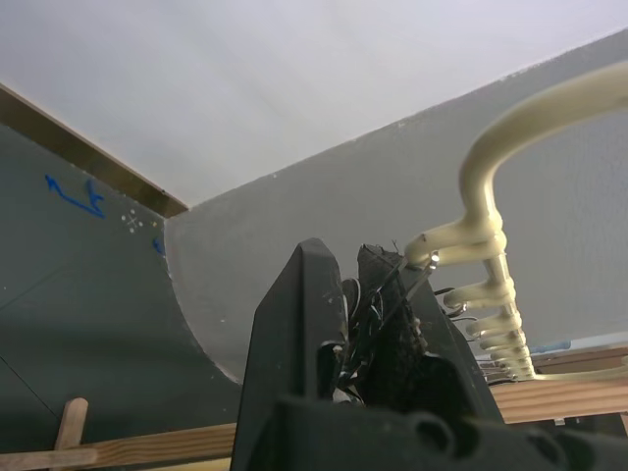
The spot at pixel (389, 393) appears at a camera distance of 0.070 m.
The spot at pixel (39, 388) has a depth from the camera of 0.615 m.
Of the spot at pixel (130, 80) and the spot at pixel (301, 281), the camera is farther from the spot at pixel (130, 80).
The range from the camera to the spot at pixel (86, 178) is 0.840 m.
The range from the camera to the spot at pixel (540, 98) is 0.071 m.
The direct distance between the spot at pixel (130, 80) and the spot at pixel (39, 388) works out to 0.537 m.
